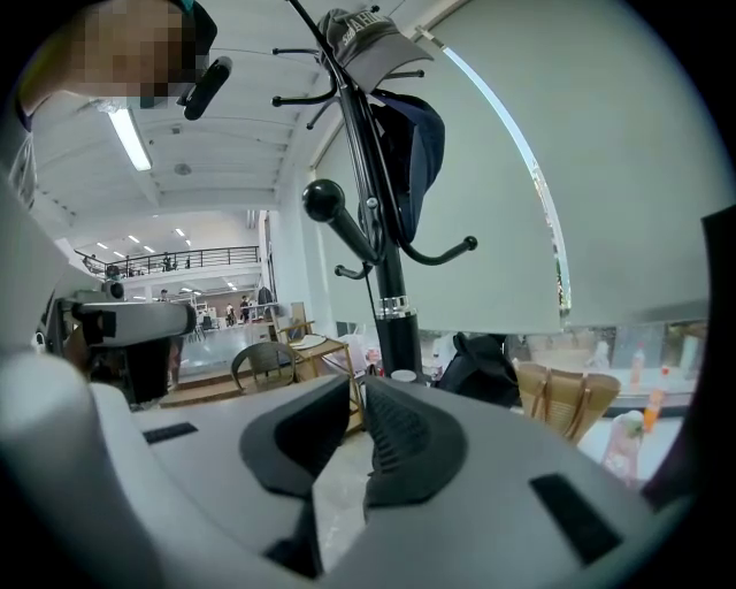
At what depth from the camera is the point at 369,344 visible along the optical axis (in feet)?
4.381

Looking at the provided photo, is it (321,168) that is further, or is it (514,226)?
(321,168)

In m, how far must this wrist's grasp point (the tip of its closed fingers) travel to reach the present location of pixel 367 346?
1.292

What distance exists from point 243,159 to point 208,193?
3.150 feet

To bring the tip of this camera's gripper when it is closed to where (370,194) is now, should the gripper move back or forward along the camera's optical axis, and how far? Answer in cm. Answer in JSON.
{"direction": "forward", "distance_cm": 7.3}

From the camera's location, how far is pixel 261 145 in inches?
61.59

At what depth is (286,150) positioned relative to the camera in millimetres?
1725

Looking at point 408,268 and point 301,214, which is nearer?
point 408,268

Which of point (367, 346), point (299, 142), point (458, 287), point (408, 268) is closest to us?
point (458, 287)

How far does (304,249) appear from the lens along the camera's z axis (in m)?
1.730

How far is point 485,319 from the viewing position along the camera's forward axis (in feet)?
2.114

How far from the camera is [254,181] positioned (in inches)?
86.78

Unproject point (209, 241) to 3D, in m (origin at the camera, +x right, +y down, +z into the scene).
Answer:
(-5.297, -1.877, 4.906)

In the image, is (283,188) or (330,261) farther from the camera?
(283,188)

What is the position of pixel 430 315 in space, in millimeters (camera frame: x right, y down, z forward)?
(377, 116, 879)

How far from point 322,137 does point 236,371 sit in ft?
7.550

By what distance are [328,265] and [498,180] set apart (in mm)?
1522

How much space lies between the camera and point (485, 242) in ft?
1.974

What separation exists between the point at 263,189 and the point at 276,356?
2.697 meters

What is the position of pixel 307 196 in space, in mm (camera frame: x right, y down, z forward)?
(-24, -46, 74)

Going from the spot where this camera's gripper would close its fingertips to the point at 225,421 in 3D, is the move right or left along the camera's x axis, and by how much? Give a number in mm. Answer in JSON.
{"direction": "left", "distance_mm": 43}

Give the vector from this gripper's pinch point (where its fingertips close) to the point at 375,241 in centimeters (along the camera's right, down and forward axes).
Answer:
(2.4, -10.9, 7.1)

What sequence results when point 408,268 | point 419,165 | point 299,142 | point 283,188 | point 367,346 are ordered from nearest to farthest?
1. point 419,165
2. point 408,268
3. point 367,346
4. point 299,142
5. point 283,188

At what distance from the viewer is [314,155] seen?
1.624 m

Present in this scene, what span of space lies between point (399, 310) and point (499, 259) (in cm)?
65.2

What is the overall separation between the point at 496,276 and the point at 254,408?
2.636 feet

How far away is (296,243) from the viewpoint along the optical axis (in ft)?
6.372
